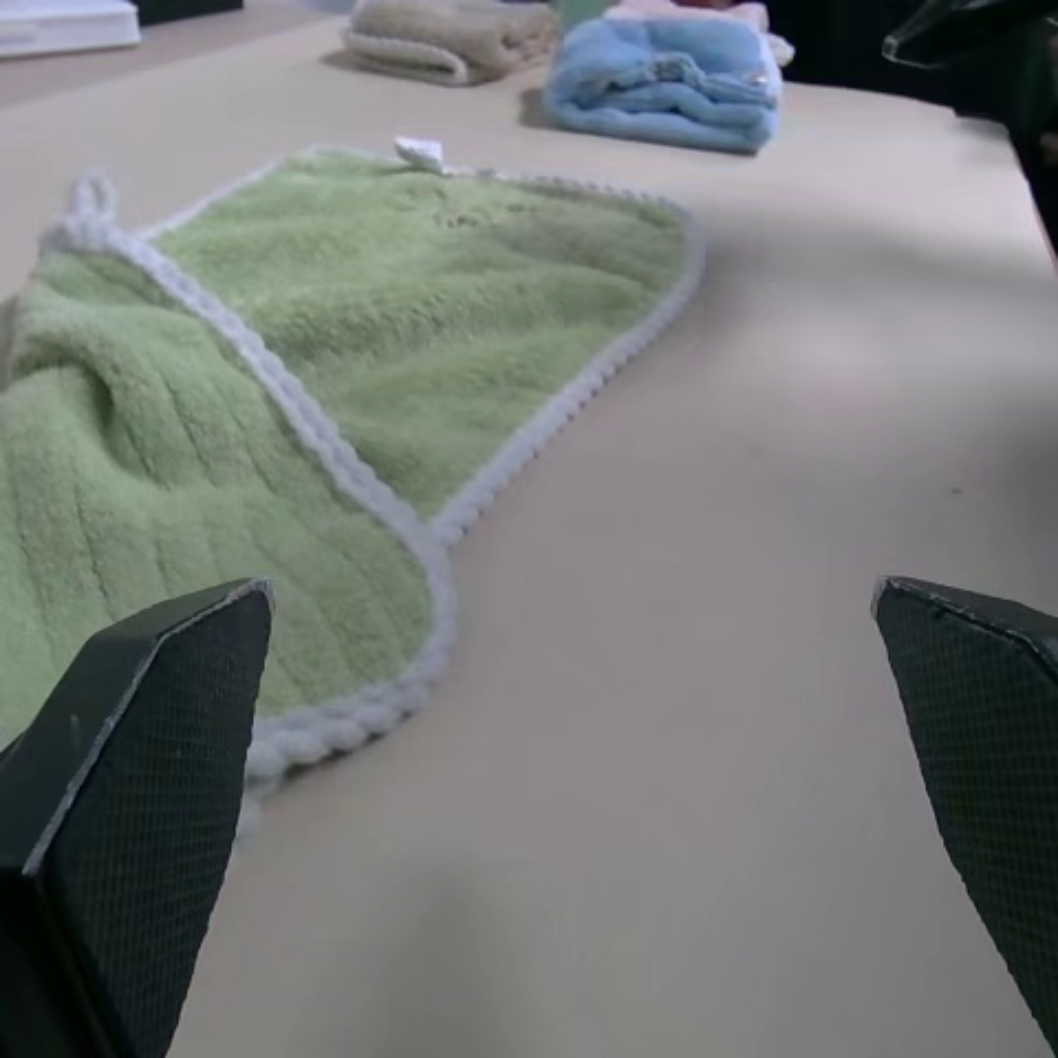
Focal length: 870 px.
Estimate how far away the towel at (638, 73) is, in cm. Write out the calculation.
True size ≈ 14.1 cm
Opposite edges: (555, 63), (778, 92)
Size in the image = √((778 − 555)² + (92 − 63)²) = 225 px
Distance = focal length × true size / size in the image = 870 × 14.1 / 225 = 54.5 cm
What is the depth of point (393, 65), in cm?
63.1
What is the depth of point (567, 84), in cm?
54.3
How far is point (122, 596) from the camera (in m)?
0.17
